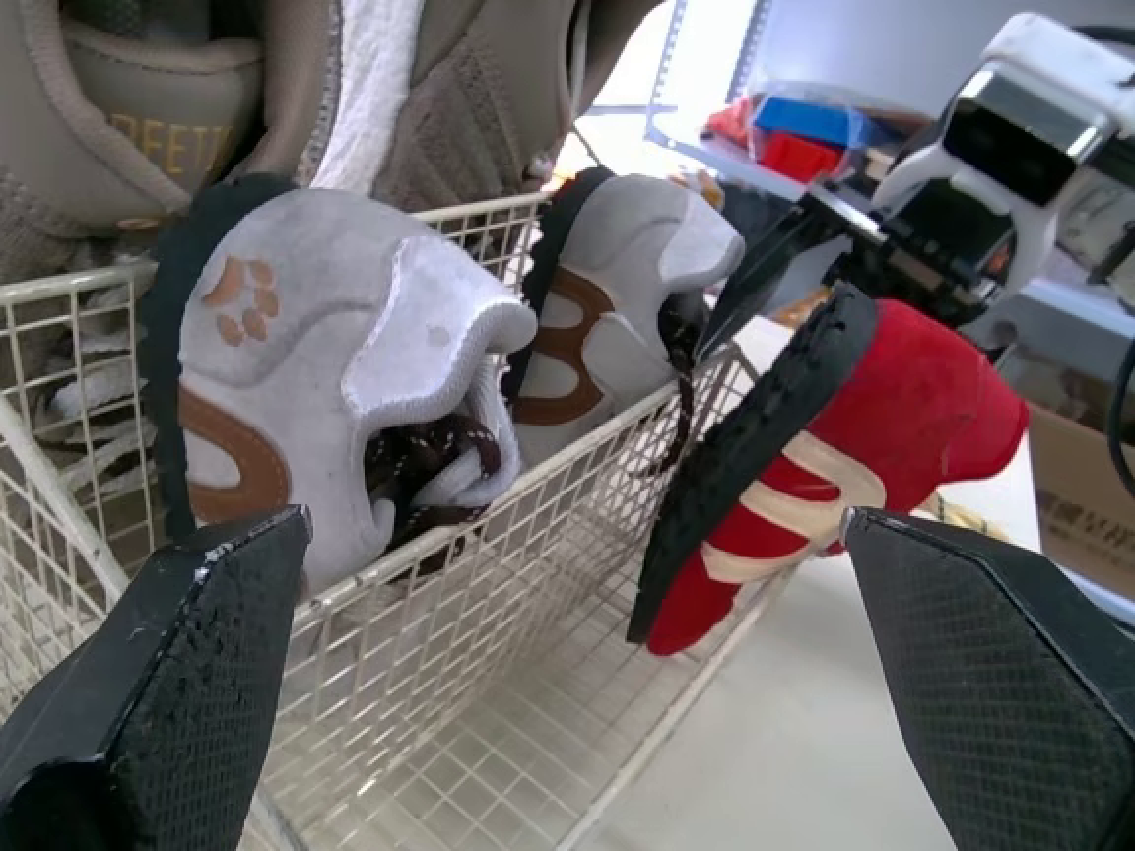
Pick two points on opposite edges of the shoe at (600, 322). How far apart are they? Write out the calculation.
Physical size ≈ 6.7 cm
Edges: (525, 283), (684, 365)
Size in the image = √((684 - 525)² + (365 - 283)²) = 179 px
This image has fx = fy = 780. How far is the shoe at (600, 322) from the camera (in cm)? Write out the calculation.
Distance from the camera = focal length × physical size / size in the image = 780 × 6.7 / 179 = 29.2 cm
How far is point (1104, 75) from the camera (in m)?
0.23
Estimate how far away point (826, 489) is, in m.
0.24
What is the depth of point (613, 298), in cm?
28.2
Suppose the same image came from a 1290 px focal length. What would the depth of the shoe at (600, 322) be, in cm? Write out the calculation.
Distance from the camera = focal length × physical size / size in the image = 1290 × 6.7 / 179 = 48.3 cm
